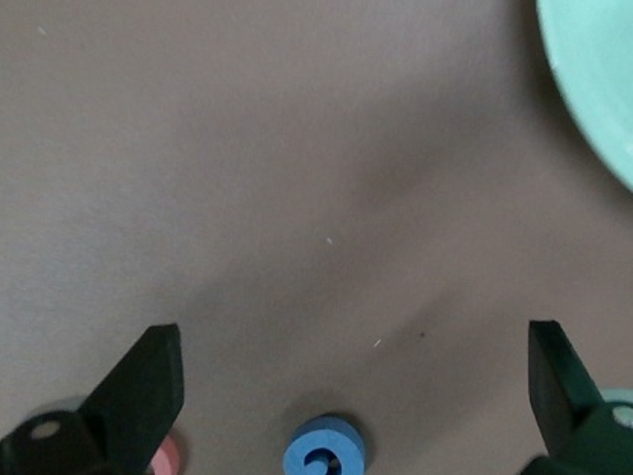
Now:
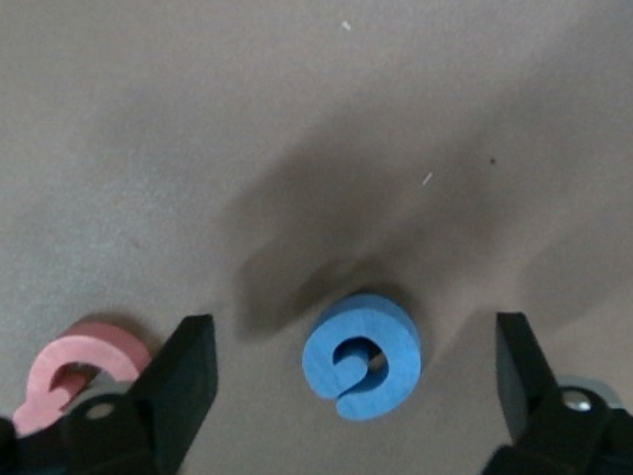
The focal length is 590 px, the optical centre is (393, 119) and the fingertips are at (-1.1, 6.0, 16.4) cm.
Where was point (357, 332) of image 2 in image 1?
[321, 445]
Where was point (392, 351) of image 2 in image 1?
[345, 459]
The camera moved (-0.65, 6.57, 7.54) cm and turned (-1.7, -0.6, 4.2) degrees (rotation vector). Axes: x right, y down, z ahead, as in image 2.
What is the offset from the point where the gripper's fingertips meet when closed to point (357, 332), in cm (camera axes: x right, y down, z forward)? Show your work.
Same point in image 1: (321, 445)
Lens distortion: small
With the camera's turn undone = (321, 445) rotated by (1.7, 0.6, -4.2) degrees = (351, 426)
Parallax in y = 426 - 332 = 94 px
Pixels from centre = 426 - 119 = 307 px
Depth = (focal length · move down - pixels from centre · move ahead) / parallax = (590 · 6.57 - 307 · 7.54) / 94 = (3876.3 - 2314.78) / 94 = 1561.52 / 94 = 16.6 cm
Right of the camera = (x - centre x) · depth / focal length = (357 - 393) · 16.6 / 590 = -1.0 cm
Down from the camera = (y - centre y) · depth / focal length = (332 - 119) · 16.6 / 590 = 6.0 cm
Offset = (right, down, depth) - fingertips = (-1.0, 6.0, 16.6) - (-1.1, 6.0, 16.4) = (0.1, 0.0, 0.2) cm
Between the fingers? yes
